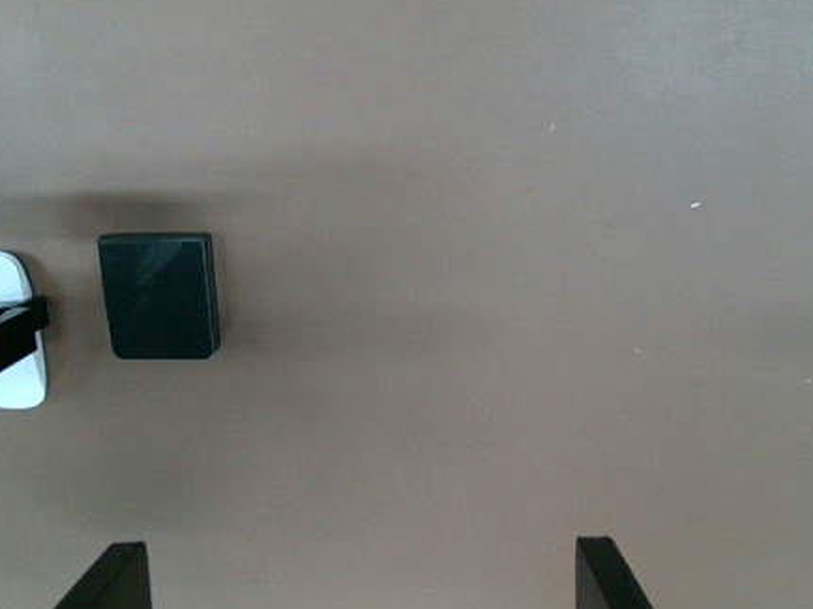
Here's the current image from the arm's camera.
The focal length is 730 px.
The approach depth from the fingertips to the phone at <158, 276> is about 0.310 m.
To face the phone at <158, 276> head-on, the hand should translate 0.149 m left and 0.033 m up.
